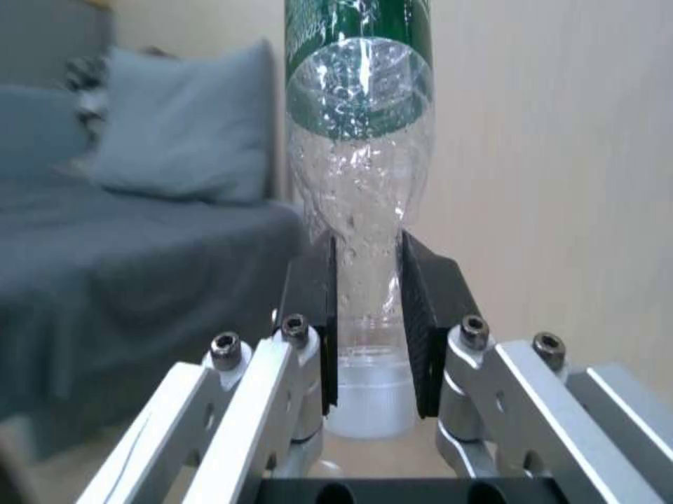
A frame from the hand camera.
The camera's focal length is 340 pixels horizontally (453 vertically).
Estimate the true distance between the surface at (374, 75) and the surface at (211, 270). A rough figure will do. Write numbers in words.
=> Seven hundred thirty-seven millimetres.
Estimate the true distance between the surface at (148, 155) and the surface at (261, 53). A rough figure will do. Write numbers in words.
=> Four hundred thirty-seven millimetres.
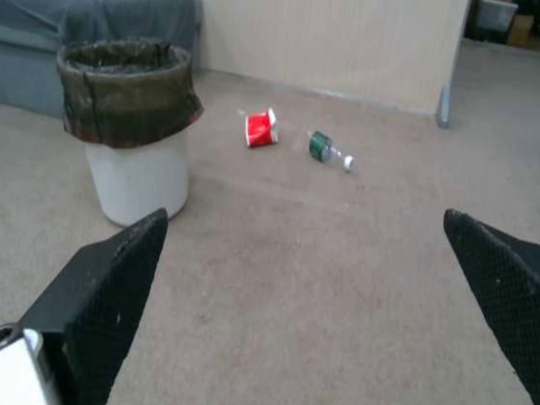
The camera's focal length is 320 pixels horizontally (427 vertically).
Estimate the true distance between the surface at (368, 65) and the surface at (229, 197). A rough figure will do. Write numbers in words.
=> Nine hundred ninety-five millimetres.
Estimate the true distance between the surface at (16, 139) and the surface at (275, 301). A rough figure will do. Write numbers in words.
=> Nine hundred six millimetres.
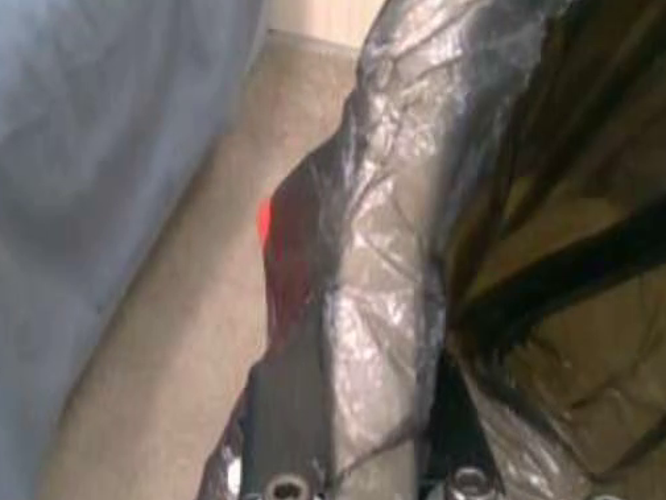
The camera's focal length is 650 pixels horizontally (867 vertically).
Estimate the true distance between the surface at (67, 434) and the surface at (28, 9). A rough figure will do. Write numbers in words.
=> Three hundred eight millimetres.
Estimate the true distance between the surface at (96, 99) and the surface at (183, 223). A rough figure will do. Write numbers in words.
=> Three hundred twenty-eight millimetres.
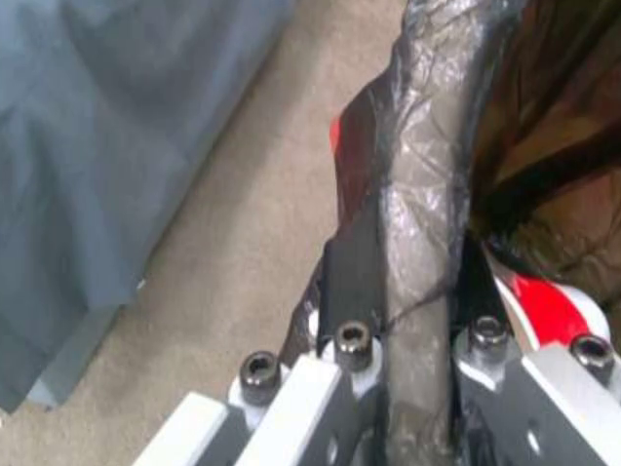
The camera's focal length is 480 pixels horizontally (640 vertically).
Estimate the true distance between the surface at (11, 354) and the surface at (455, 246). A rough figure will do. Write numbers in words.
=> Three hundred forty-nine millimetres.
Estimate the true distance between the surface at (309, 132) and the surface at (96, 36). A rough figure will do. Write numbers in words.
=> Three hundred seventy-six millimetres.
